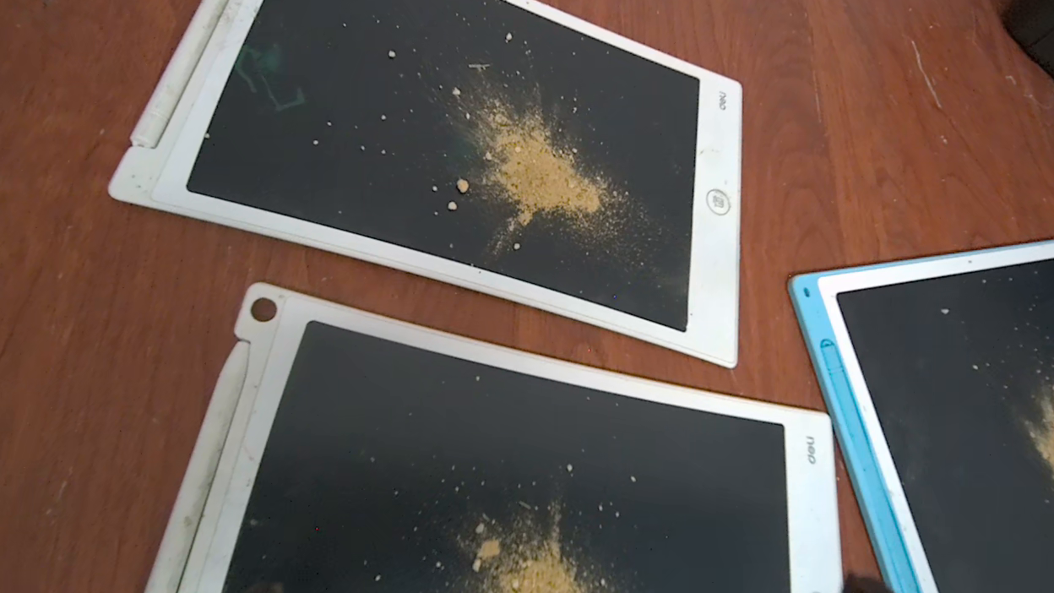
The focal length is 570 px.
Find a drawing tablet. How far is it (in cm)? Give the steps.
Pixel: (387, 113)
Endpoints: (183, 37), (739, 190)
Size in pixels = sqrt((739 - 183)**2 + (190 - 37)**2) = 577 px
Actual size ~ 25.1 cm
Distance from the camera = focal length * actual size / size in pixels = 570 * 25.1 / 577 = 24.8 cm
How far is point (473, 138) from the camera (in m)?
0.250
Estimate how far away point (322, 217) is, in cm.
21.7
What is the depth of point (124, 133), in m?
0.205
